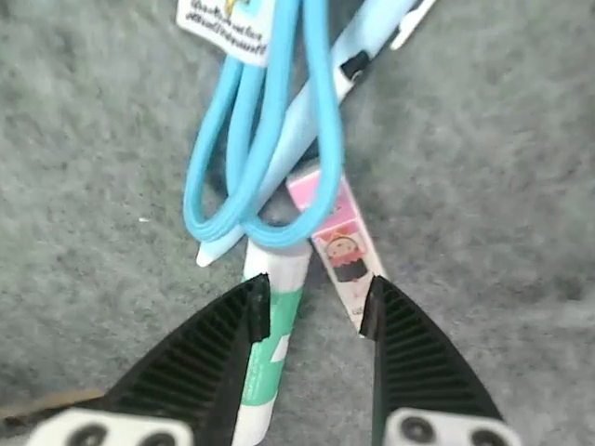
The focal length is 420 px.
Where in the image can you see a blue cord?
(271, 139)

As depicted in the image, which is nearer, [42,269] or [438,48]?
[438,48]

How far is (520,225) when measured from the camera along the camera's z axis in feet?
0.46

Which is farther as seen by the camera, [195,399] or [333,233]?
[333,233]

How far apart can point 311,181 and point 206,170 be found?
34 mm

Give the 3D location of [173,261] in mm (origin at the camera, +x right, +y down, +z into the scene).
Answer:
(-46, 13, 144)

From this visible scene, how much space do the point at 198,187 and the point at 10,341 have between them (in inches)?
3.97

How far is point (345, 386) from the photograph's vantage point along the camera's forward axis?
16.6 cm

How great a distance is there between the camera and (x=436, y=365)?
0.09 metres

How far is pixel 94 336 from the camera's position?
0.16 m

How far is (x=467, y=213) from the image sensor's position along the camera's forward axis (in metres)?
0.14

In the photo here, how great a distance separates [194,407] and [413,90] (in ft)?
0.33

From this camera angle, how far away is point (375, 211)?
5.40 inches

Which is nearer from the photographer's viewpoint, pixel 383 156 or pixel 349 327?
pixel 383 156

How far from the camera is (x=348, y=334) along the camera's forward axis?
15.6 centimetres

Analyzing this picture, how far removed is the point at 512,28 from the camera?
0.12 m

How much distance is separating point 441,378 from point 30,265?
0.447 ft

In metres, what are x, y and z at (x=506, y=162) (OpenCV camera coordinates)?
(0.063, -0.019, 0.132)
